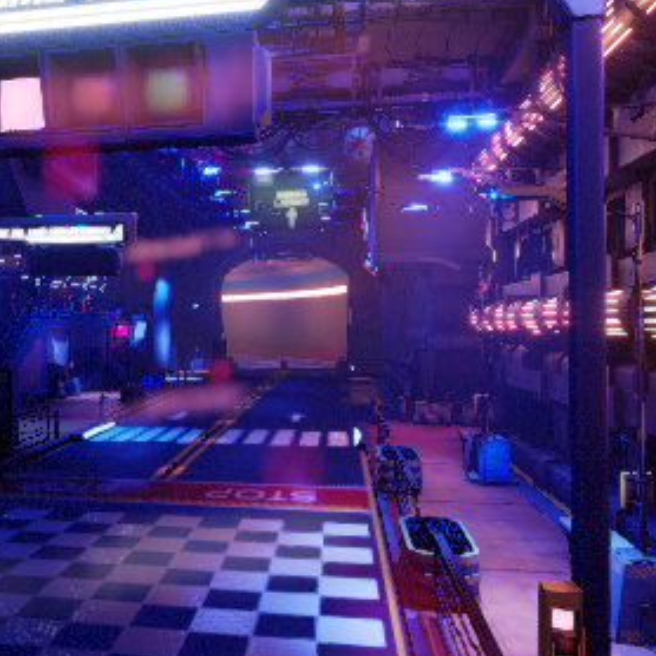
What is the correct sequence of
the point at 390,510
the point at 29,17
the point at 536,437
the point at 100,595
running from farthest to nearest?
the point at 536,437 → the point at 390,510 → the point at 100,595 → the point at 29,17

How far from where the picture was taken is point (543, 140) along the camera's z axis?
19.1 meters

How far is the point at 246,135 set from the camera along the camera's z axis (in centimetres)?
543

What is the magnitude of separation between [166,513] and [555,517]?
8.51 meters

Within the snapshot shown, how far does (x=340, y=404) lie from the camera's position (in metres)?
42.1

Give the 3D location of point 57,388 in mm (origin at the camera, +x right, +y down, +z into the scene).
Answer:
(-15453, 3436, 40874)

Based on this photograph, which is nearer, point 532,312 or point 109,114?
point 109,114

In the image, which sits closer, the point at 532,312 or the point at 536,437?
the point at 532,312

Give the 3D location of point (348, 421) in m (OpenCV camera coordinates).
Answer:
(0.60, 4.18, 35.04)

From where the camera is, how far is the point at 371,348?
69.8m

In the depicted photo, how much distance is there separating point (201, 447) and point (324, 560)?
1321cm

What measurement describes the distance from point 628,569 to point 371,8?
2847 centimetres

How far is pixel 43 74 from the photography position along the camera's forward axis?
208 inches

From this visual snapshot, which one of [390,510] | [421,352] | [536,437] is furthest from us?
[421,352]

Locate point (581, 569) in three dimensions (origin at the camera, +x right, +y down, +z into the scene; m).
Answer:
(1.60, 1.60, 5.48)

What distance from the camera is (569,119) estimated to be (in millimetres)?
5539

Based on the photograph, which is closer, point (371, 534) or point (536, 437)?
point (371, 534)

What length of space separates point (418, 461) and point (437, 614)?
830 centimetres

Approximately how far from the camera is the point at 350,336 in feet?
232

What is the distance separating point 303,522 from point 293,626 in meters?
5.85

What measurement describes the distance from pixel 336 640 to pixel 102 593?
155 inches

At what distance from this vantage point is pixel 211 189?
149 ft

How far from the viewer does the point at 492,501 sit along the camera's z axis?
1905 cm
